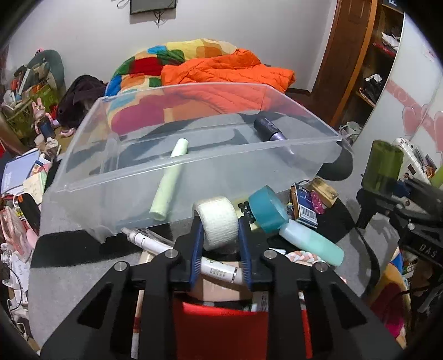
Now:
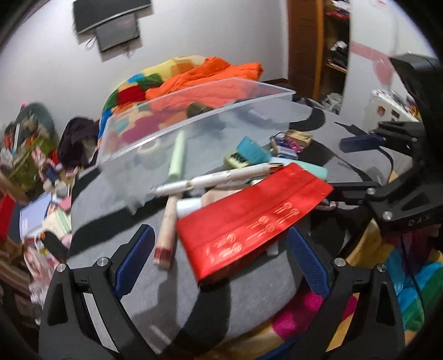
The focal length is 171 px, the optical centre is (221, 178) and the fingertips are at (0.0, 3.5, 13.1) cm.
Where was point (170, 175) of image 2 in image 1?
[151, 212]
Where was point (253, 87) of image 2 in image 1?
[285, 102]
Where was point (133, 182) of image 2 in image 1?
[107, 205]
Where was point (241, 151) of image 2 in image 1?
[254, 206]
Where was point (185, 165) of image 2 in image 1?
[177, 193]
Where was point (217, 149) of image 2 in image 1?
[224, 183]
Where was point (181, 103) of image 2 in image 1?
[196, 91]
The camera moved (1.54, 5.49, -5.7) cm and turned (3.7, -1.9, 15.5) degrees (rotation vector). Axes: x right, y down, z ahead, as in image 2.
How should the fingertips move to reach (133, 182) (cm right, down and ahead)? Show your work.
Match in image 1: (107, 205)
Lens distortion: too large to triangulate
Estimated depth: about 16.0 cm
Right of the camera: about -9.1 cm
Down from the camera: about 0.4 cm
From the fingertips = (right, down, depth) - fingertips = (-9.1, 0.4, 16.0) - (0.0, 3.5, 13.1) = (-9.1, -3.1, 2.9) cm
Between the fingers? no
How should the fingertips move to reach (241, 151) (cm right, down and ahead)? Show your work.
Match in image 1: (254, 206)
Lens distortion: small
Without the rotation = (254, 206) rotated by (-3.7, 1.9, -15.5) degrees = (268, 207)
Parallax in y = 207 - 151 = 56 px
Pixels from centre = 207 - 178 = 29 px
Depth = (focal length * move down - pixels from centre * move ahead) / parallax = (171 * 5.49 - 29 * (-5.7)) / 56 = (938.79 - (-165.3)) / 56 = 1104.09 / 56 = 19.7 cm
Right of the camera = (x - centre x) * depth / focal length = (241 - 221) * 19.7 / 171 = 2.3 cm
Down from the camera = (y - centre y) * depth / focal length = (151 - 178) * 19.7 / 171 = -3.1 cm
From the fingertips = (right, down, depth) - fingertips = (2.3, -3.1, 19.7) - (0.0, 3.5, 13.1) = (2.3, -6.6, 6.6) cm
Between the fingers? no
